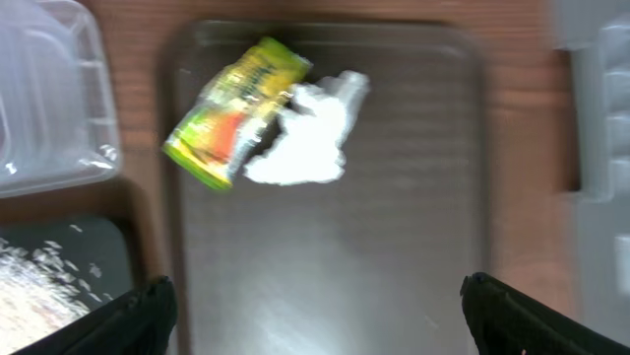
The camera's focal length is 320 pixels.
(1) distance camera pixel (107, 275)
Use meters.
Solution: 0.25 m
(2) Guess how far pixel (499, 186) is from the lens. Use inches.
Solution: 12 in
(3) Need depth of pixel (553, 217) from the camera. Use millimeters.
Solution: 325 mm
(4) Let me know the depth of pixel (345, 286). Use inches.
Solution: 11 in
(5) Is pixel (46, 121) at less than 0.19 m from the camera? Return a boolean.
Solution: false
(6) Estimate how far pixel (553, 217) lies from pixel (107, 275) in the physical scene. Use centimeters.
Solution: 42 cm
